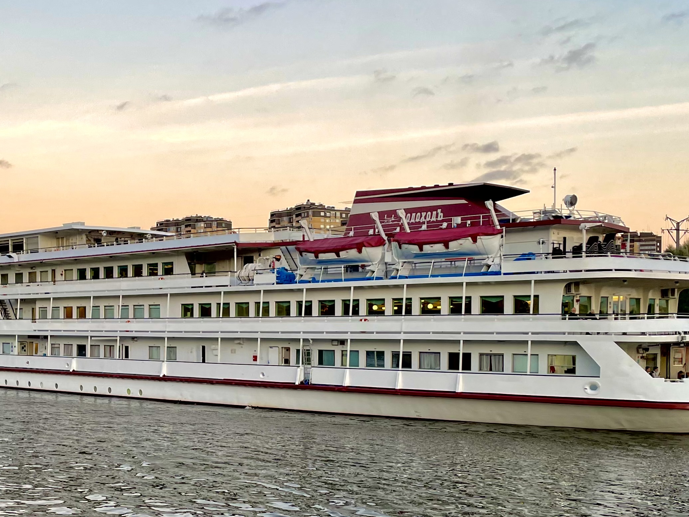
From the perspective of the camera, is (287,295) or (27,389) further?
(27,389)

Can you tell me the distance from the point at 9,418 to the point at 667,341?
2630cm

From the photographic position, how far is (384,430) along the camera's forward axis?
33.1 m

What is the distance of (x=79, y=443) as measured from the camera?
1128 inches

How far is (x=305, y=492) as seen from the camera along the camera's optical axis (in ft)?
69.0

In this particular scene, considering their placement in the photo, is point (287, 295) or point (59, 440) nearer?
point (59, 440)

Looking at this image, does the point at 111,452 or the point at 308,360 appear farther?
the point at 308,360

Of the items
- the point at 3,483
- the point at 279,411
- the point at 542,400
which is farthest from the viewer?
the point at 279,411

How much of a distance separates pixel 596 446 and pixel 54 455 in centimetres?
1775

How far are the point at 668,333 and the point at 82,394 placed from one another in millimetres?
30199

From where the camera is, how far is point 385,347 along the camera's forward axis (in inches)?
1491

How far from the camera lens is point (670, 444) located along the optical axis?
30571mm

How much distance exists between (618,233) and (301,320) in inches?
545

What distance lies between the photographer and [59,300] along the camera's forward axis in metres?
52.0

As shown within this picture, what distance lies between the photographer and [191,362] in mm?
42712

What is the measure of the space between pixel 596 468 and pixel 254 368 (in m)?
18.6

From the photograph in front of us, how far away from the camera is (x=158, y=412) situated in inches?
1526

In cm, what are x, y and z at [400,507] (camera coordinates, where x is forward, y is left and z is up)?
(1945, -126, -562)

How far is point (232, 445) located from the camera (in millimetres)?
28791

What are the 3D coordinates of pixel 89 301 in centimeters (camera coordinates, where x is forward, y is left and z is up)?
(5012, 1505, -248)

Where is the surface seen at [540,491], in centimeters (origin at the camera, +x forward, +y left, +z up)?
(2195, -485, -582)

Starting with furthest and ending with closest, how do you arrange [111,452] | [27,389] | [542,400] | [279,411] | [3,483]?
[27,389]
[279,411]
[542,400]
[111,452]
[3,483]

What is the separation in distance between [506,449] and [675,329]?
28.6ft
